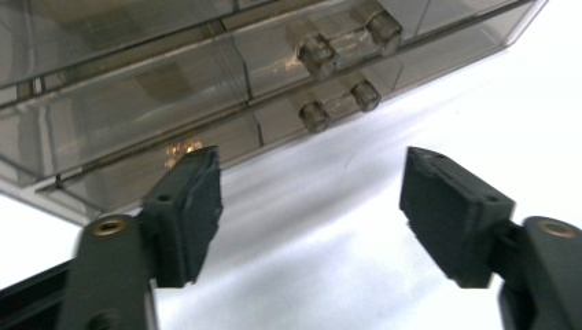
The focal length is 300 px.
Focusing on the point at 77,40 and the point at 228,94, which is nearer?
the point at 77,40

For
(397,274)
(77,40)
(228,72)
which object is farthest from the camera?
(397,274)

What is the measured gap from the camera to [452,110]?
14.8 centimetres

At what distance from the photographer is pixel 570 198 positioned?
0.418 ft

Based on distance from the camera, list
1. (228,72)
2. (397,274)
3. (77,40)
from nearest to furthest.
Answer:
1. (77,40)
2. (228,72)
3. (397,274)

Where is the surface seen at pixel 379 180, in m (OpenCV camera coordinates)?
(0.039, 0.007, 0.132)

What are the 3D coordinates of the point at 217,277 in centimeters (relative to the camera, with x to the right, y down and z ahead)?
(-2.9, 4.3, 11.5)

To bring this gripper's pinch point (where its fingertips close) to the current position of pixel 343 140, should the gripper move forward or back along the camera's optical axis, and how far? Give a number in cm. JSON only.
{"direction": "forward", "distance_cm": 3.0}

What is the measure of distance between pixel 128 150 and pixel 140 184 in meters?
0.020

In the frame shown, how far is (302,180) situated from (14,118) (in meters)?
0.096

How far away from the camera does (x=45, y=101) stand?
2.89 inches

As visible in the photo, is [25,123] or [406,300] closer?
[25,123]

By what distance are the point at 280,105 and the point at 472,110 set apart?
10.0 cm

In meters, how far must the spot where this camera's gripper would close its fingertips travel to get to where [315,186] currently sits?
0.021

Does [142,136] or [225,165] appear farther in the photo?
[225,165]

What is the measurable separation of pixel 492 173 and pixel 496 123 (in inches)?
1.14

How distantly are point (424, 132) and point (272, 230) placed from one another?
0.086 metres

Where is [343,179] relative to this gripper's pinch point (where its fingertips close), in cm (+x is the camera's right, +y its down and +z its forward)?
(1.4, 0.4, 2.1)

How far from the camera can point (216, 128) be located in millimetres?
111

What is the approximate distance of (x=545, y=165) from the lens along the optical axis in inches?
5.30

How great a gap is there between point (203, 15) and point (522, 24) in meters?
0.159

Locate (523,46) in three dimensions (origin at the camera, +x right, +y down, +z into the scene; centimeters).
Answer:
(13.2, -6.7, 16.7)

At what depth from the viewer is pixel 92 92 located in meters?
0.078

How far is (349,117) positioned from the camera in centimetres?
14.7

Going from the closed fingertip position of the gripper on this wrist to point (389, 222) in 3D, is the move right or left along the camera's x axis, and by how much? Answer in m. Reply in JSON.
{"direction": "right", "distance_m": 0.031}

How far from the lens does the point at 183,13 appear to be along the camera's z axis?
7.2 cm

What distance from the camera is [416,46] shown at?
0.125 meters
